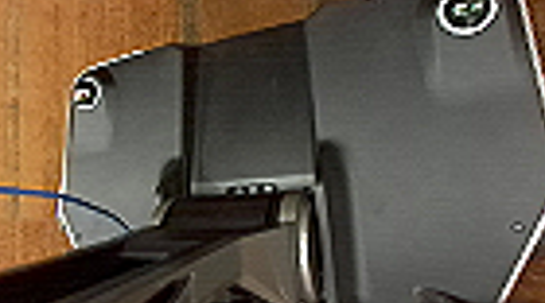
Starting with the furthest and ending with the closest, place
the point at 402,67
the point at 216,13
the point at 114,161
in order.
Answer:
the point at 216,13, the point at 114,161, the point at 402,67

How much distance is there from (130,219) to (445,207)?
15.71 inches

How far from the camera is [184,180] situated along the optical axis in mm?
474

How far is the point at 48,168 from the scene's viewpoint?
941 mm

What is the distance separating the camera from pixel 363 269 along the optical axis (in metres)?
0.374

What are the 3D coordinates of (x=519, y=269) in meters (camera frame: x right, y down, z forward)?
(0.229, 0.110, 0.342)

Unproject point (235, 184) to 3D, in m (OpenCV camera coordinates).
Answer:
(-0.050, 0.044, 0.472)

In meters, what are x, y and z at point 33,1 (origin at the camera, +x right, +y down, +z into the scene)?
(-0.710, -0.446, 0.994)

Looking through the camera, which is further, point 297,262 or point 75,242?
point 75,242

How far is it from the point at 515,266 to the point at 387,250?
0.112m

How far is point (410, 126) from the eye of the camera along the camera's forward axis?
39.2 centimetres

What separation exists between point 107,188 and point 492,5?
537 millimetres

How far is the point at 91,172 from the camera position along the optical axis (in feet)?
1.737

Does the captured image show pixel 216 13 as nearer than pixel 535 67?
No

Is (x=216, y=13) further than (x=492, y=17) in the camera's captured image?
Yes

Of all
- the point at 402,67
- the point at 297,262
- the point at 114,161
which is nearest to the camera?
the point at 297,262

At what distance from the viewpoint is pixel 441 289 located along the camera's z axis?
359mm

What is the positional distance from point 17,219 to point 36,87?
39.7cm

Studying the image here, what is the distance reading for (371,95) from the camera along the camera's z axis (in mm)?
407

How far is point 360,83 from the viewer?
41.3cm

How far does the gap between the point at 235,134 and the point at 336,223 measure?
7.49 inches

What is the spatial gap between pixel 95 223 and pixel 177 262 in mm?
377

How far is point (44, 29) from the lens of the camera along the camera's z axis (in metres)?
0.973
